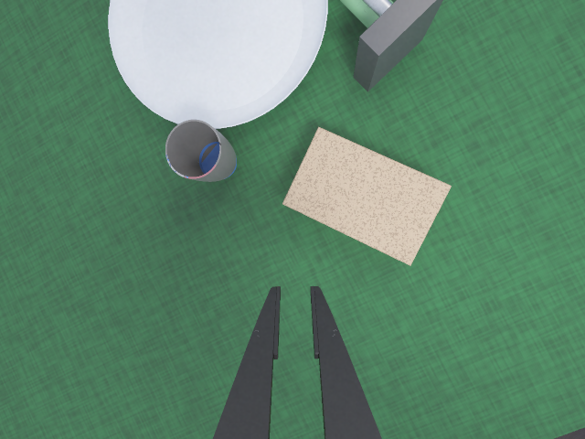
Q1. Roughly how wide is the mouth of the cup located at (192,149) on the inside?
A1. 1.8 in.

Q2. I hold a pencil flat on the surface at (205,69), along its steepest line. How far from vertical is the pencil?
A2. 90 degrees.

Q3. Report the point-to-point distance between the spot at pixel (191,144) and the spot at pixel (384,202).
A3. 7.2 in.

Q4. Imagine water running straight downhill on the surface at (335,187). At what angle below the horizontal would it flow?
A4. 0 degrees.

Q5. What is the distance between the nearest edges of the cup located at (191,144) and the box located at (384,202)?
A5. 2.3 in.

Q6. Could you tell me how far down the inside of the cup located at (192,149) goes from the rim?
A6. 2.2 in.

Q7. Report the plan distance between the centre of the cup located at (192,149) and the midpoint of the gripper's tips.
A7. 5.1 in.

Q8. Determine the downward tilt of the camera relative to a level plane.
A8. 83 degrees.

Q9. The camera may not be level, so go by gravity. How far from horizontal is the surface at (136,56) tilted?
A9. 28 degrees.

